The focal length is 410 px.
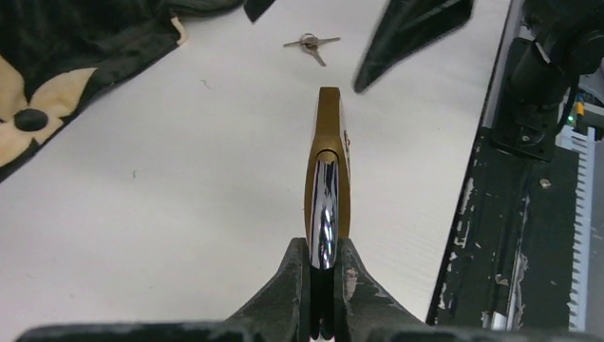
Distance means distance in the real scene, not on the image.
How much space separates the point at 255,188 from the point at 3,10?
0.27 m

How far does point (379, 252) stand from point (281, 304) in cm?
30.1

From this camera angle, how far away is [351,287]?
95mm

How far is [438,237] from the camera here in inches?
15.06

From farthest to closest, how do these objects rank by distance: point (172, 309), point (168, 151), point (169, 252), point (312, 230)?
point (168, 151) > point (169, 252) > point (172, 309) > point (312, 230)

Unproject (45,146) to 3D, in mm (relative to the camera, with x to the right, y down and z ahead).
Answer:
(-256, -24, 428)

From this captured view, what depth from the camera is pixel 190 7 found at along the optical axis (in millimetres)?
514

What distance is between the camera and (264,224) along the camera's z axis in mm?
385

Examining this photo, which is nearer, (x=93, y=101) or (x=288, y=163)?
(x=288, y=163)

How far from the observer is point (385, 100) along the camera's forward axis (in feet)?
1.58

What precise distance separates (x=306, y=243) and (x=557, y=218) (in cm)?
36.8

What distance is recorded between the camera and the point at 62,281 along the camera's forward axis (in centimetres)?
35.1

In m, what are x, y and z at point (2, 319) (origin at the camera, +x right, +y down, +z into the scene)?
(-0.236, 0.118, 0.333)

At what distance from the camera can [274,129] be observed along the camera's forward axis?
0.45 metres

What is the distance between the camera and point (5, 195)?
39.5 cm

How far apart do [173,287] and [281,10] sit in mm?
388

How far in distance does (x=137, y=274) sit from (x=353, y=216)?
0.20m

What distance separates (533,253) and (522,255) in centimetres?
1.2

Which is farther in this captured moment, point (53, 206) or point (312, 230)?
point (53, 206)

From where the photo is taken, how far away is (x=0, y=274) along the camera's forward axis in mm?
353

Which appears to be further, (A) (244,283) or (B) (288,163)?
(B) (288,163)

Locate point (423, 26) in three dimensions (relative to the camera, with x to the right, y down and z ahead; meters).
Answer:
(0.064, -0.076, 0.216)

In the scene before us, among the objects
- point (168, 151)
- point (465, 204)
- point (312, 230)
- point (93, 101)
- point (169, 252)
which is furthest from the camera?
point (93, 101)
